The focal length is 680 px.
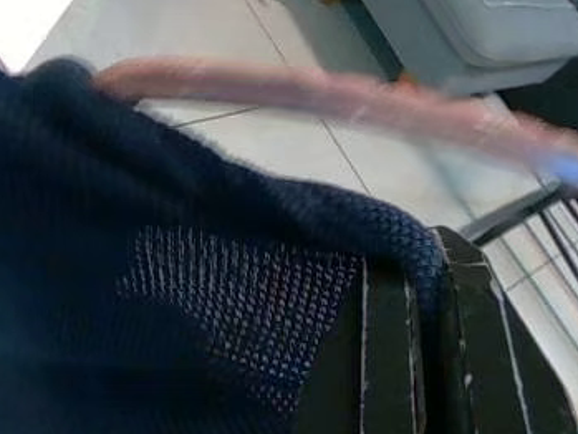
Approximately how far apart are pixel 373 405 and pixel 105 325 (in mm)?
62

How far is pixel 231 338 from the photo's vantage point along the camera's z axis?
110 millimetres

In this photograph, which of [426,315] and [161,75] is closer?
[426,315]

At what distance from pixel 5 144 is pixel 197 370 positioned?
0.047 meters

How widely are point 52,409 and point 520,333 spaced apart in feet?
0.293

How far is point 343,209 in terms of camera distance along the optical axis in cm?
9.6

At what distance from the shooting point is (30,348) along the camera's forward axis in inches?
5.13

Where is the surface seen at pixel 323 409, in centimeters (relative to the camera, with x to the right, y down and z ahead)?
(0.4, 2.0, 7.3)

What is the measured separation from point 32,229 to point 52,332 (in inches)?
0.78

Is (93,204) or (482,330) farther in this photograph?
(93,204)

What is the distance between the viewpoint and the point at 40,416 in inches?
5.17

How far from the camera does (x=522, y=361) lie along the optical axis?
75mm

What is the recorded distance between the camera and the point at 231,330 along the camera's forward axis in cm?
11.0

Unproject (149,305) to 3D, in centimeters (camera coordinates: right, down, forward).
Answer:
(-2.2, 1.4, 11.5)

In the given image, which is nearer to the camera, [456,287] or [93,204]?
[456,287]

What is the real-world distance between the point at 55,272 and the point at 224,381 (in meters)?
0.035

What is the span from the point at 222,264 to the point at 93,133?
29 mm

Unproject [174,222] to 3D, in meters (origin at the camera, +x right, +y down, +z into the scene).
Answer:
(-0.018, 0.001, 0.111)

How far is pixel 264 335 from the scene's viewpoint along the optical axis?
0.352ft

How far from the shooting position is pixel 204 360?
0.369ft

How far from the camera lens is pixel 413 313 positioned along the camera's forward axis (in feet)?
0.267
